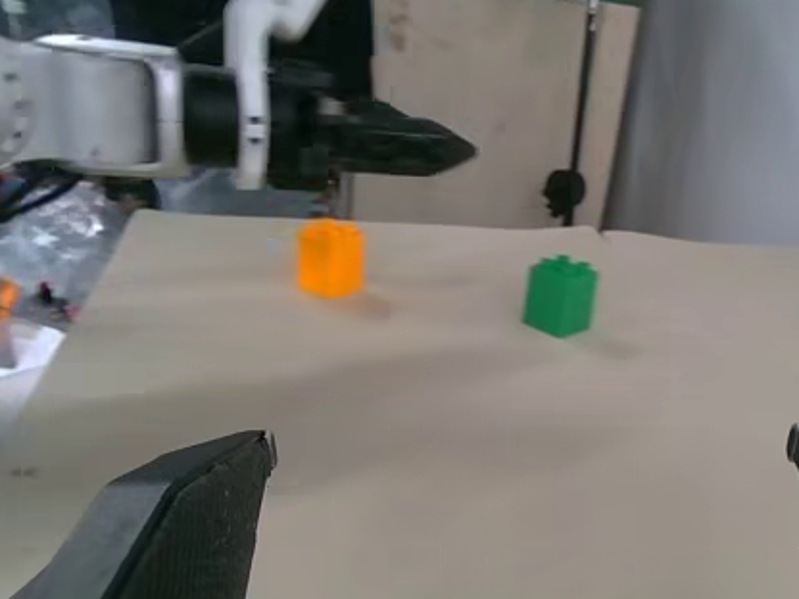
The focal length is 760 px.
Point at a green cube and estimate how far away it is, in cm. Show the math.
Pixel: (561, 288)
Opposite edges: (555, 334), (566, 256)
Apparent size = √((566 − 555)² + (334 − 256)²) = 79 px
Real size ≈ 5.0 cm
Distance from the camera = focal length × real size ÷ apparent size = 760 × 5.0 ÷ 79 = 48.1 cm
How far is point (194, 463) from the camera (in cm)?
8.3
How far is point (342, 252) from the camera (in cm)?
49.5
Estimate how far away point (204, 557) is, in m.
0.079
